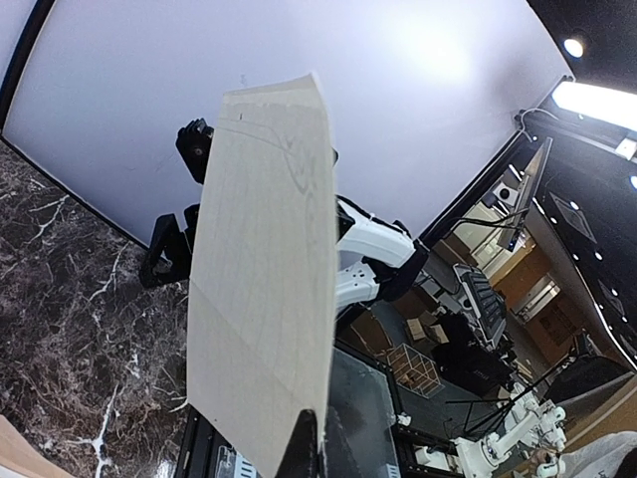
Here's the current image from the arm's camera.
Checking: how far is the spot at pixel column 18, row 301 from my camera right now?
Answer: 36.9 cm.
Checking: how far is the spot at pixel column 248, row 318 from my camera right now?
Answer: 12.3 cm.
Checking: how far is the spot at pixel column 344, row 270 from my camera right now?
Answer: 60.4 cm.
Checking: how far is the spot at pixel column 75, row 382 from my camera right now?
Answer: 35.9 cm.
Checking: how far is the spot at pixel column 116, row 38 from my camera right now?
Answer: 52.9 cm.
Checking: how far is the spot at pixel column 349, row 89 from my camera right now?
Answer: 60.0 cm.
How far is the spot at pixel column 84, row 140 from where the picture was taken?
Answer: 61.8 cm.
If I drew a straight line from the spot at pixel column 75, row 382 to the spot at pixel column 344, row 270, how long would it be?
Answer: 47.3 cm.
